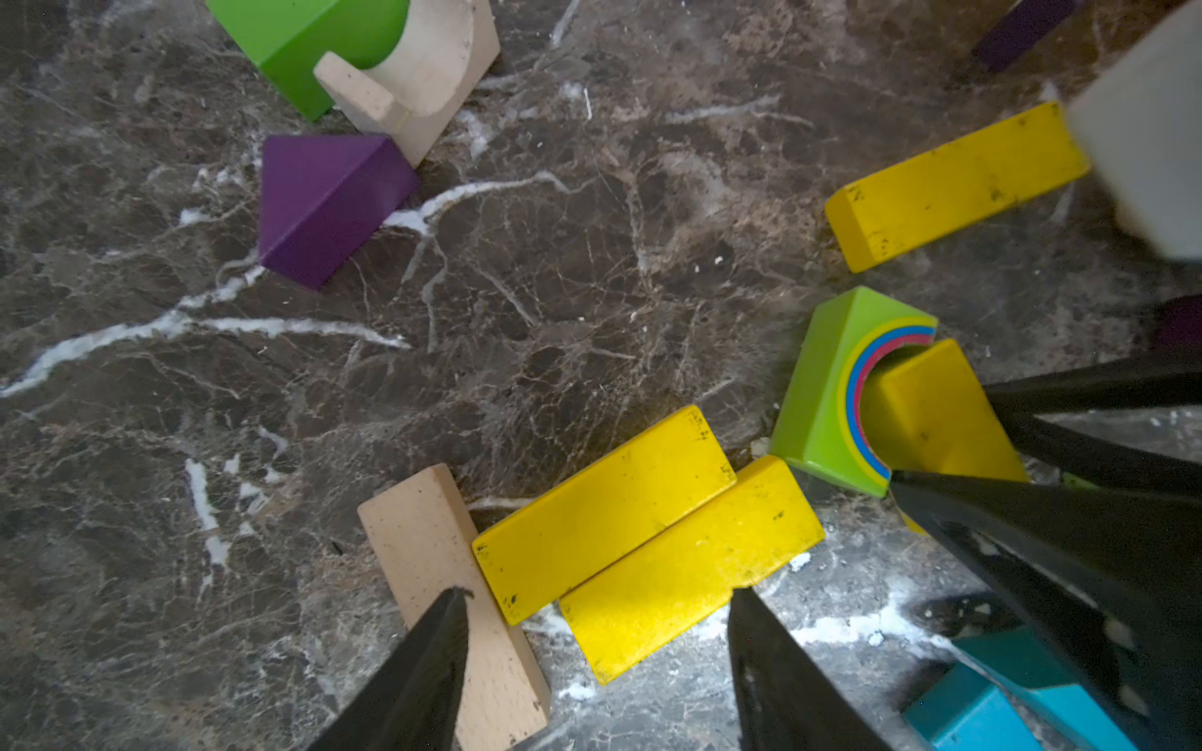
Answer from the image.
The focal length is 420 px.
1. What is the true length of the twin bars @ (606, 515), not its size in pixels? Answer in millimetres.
89 millimetres.
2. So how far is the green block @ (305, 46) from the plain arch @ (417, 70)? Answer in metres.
~0.036 metres
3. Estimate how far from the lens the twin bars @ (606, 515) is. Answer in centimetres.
The twin bars @ (606, 515) sits about 14.4 centimetres away.
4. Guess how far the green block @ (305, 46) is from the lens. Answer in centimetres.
I'd estimate 14.6 centimetres.
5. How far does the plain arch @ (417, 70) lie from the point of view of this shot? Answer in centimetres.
16.1 centimetres from the camera.
